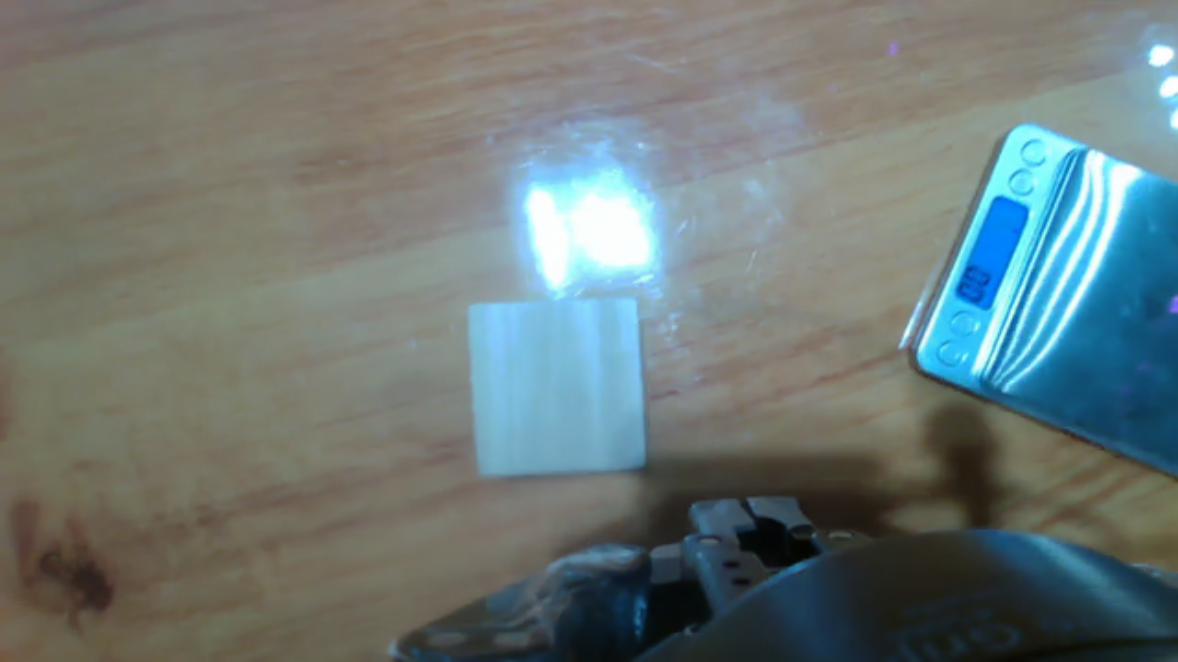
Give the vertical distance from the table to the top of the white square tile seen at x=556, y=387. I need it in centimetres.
5.7 cm

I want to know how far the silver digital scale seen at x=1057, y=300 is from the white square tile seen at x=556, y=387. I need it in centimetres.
19.7 cm

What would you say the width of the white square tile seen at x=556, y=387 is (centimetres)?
5.8 cm

